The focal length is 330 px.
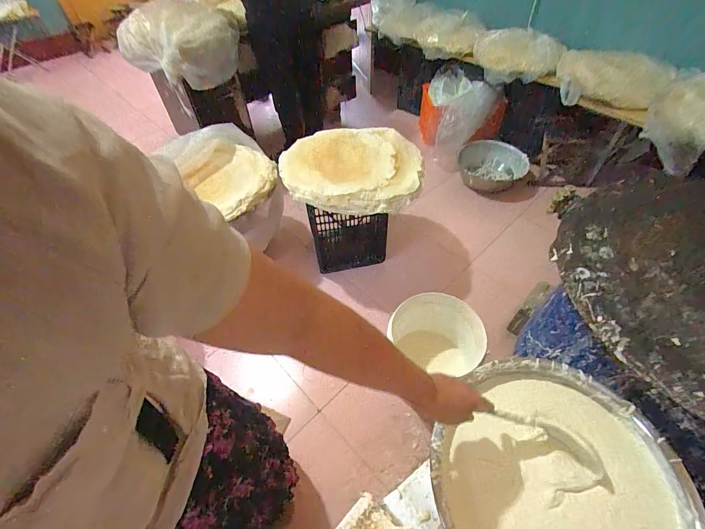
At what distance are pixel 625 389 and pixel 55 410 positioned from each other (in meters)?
0.835

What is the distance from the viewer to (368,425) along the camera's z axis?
4.053 ft

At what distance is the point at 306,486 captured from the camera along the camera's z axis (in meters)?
1.106

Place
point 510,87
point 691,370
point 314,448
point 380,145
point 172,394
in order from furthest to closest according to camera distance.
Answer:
point 510,87 → point 380,145 → point 314,448 → point 691,370 → point 172,394

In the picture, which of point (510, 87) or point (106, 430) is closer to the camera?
point (106, 430)

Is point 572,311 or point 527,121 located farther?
point 527,121

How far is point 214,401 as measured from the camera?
0.608 meters

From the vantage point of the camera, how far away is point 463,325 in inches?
46.60

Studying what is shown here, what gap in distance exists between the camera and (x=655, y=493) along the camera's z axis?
0.521 metres

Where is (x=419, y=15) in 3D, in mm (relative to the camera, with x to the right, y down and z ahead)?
(417, -1557, 2089)

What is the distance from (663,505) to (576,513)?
12.9 cm

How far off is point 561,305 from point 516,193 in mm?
1591

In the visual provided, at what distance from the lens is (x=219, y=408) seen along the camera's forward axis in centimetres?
62.0

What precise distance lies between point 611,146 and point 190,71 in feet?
7.185

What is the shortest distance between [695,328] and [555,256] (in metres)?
0.250

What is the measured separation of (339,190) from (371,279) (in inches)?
39.75

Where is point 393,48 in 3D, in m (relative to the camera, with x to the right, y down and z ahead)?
(0.298, -1.567, 2.420)

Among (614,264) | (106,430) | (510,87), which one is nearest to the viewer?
(106,430)

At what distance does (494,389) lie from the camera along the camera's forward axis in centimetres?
63.7

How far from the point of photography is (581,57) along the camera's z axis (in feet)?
5.654

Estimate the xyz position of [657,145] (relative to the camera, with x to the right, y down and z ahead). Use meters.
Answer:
(1.516, -0.591, 1.657)

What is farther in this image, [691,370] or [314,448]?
[314,448]

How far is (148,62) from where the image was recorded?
55.93 inches
